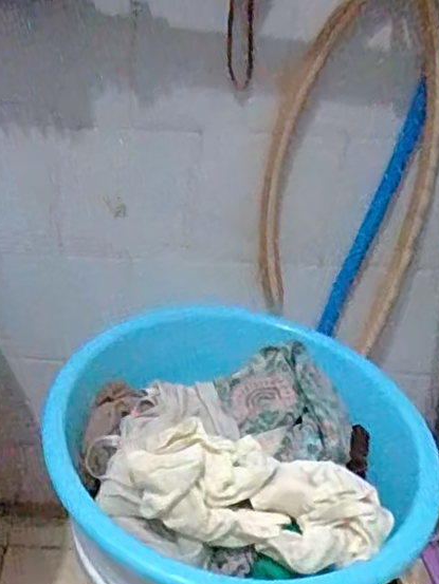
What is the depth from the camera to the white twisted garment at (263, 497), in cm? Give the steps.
Edge pixels: (109, 463), (379, 548)
Actual span across the line of sight ≈ 22.7 cm
Apparent span = sqrt((379 - 109)^2 + (548 - 463)^2) = 283 px
Focal length ≈ 680 px
Depth = focal length * actual span / apparent span = 680 * 22.7 / 283 = 54.5 cm
